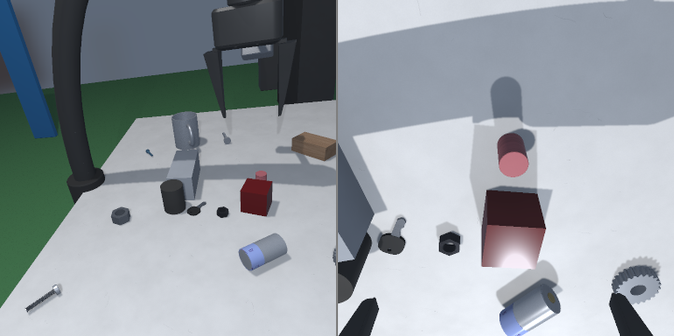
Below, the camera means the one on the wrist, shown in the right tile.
Alignment to the battery seen at [529, 311], two components please: lateral and vertical.
A. right: 0.035m / up: 0.185m
B. right: 0.035m / down: 0.185m
C. left: 0.035m / up: 0.185m
D. left: 0.035m / down: 0.185m
B
I'm aiming for the nut seen at [449, 247]: left or right from here?
A. left
B. right
A
How far does the hand need to go straight ahead to be even with the battery seen at [529, 311]?
A. 0.125m
B. 0.068m
A
The cylinder seen at [512, 155] is the target. How far do I shift sideways and vertically to align?
Right: 0.013m / up: 0.003m
whats the distance to the gear seen at [636, 278] from the gripper fingers
A. 0.260m
B. 0.562m
C. 1.217m
D. 2.635m
A
